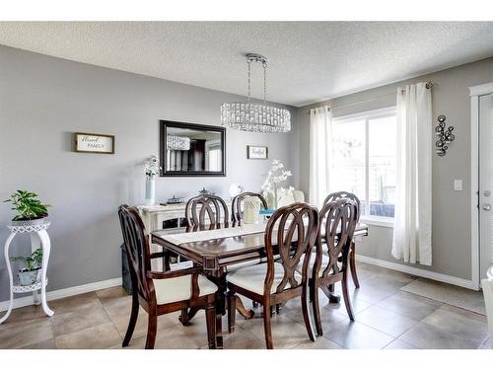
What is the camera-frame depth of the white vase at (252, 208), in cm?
277.5
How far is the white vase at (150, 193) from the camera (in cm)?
332.8
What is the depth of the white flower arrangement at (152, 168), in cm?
340.0
